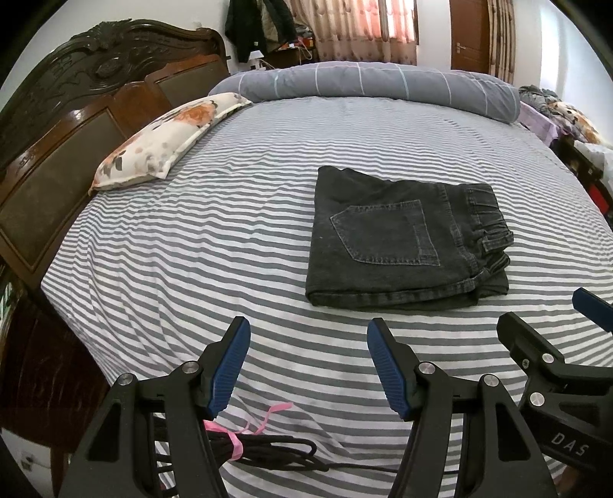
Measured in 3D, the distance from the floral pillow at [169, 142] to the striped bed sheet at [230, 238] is 416 millimetres.
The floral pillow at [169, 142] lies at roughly 502 millimetres from the camera.
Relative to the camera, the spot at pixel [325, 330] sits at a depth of 242 millimetres.
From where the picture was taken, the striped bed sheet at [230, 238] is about 339 millimetres away.
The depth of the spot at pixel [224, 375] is 77 millimetres.
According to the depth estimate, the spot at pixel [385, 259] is 263 millimetres from the camera.
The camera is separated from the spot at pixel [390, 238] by 283 millimetres.
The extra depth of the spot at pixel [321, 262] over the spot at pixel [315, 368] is 42 millimetres.
